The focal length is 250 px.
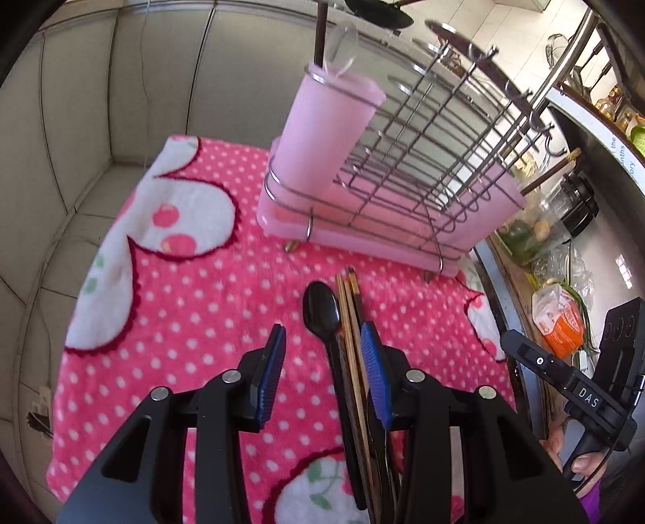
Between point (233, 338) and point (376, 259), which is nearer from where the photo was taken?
point (233, 338)

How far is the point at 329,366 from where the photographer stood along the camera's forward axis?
0.19 m

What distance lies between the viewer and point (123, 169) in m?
0.76

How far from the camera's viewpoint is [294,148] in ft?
0.58

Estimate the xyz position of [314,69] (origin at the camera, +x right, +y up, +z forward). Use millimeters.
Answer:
(-6, 130, 126)

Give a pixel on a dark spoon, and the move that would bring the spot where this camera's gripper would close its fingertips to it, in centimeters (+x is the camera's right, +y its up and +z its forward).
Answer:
(321,310), offset (-0.1, -0.4, 8.3)

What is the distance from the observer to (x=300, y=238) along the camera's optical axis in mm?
226

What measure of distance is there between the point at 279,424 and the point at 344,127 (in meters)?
0.22

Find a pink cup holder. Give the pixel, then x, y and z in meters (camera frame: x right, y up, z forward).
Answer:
(322,133), at (0.000, 0.095, 0.160)

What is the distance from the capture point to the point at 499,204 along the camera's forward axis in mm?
214

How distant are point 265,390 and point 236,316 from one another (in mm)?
121

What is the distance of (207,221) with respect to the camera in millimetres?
227

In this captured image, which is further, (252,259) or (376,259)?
(376,259)

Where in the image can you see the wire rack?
(423, 161)

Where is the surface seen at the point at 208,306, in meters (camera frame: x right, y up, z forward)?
(-0.092, -0.032, 0.182)

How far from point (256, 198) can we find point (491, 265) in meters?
0.46

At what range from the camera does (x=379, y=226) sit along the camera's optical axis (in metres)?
0.26

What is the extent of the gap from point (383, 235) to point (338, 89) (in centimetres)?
16.2

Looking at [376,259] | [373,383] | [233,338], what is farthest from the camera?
[376,259]

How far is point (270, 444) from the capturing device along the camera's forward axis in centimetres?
13.9

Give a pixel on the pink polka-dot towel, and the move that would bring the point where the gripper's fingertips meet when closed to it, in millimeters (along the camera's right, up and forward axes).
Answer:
(193,306), offset (-103, 3, 47)
